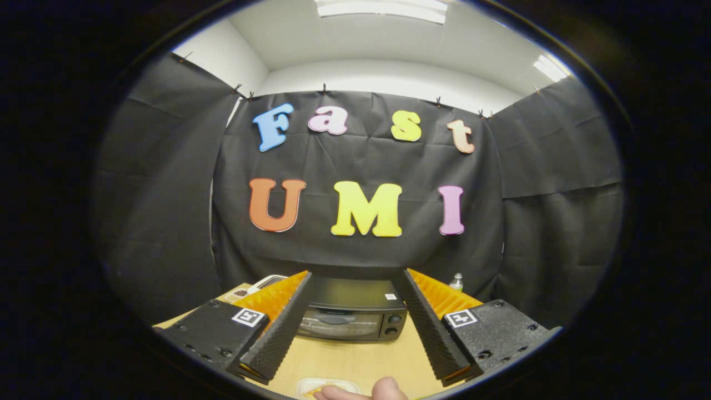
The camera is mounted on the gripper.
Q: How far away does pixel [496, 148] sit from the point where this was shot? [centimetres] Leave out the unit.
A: 100.7
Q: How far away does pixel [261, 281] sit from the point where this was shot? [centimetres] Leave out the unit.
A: 56.9
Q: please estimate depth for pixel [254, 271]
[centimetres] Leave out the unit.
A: 80.7
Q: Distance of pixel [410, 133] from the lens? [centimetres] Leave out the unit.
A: 105.3
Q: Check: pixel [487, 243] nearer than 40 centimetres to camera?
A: No
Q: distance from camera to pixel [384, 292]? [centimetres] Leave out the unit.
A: 51.6
